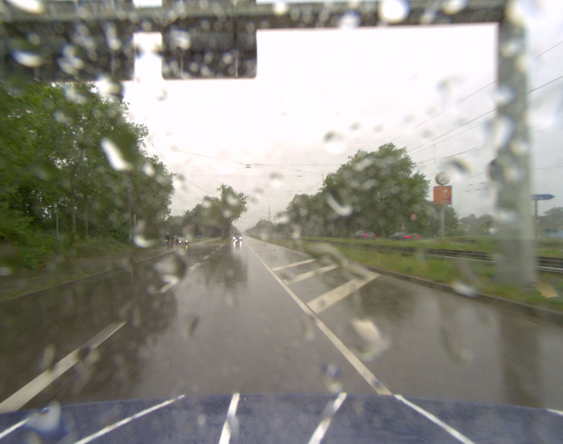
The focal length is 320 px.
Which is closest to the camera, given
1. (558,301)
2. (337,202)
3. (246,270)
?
(558,301)

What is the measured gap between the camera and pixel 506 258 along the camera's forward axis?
7443 mm

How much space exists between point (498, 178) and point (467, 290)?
8.36ft

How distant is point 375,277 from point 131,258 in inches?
639

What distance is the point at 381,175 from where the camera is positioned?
6390cm

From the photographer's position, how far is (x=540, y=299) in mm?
6835

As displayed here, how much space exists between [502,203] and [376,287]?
16.3ft

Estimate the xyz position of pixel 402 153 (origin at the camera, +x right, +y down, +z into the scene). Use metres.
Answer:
(22.04, -12.75, 64.73)

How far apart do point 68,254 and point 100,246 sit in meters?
6.22

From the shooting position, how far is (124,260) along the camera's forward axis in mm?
18373

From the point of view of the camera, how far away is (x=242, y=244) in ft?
240

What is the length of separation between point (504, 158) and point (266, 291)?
6.28 m

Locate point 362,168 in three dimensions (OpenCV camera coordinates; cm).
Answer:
(1468, -1012, 6360)

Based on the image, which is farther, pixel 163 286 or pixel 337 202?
pixel 337 202

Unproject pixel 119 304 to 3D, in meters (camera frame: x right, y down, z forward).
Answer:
(-4.07, 2.07, 7.27)

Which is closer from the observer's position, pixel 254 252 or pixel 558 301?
pixel 558 301

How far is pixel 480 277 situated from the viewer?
30.6 ft

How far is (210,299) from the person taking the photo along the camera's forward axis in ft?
26.0

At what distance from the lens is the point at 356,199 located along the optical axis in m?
63.4

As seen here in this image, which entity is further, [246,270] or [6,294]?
[246,270]

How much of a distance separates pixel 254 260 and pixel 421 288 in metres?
11.9

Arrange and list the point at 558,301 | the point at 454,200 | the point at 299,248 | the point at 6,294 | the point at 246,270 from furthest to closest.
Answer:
the point at 299,248 > the point at 454,200 > the point at 246,270 > the point at 6,294 > the point at 558,301

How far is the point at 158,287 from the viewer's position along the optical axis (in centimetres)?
959
